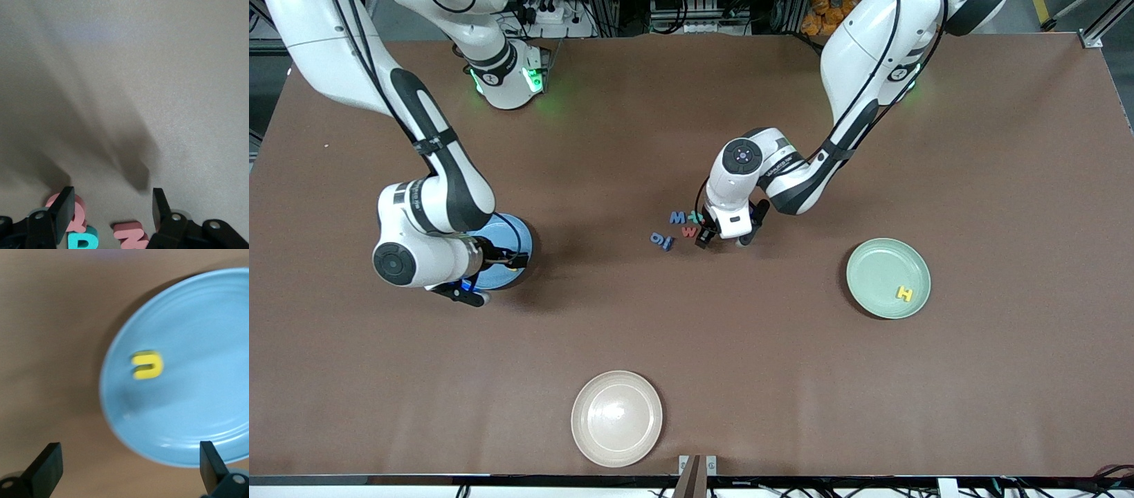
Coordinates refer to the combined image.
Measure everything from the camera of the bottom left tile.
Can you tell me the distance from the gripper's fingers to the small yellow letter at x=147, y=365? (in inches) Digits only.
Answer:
2.7
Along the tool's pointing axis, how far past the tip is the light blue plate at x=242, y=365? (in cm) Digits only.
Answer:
5.4
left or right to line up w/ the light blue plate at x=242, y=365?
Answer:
right
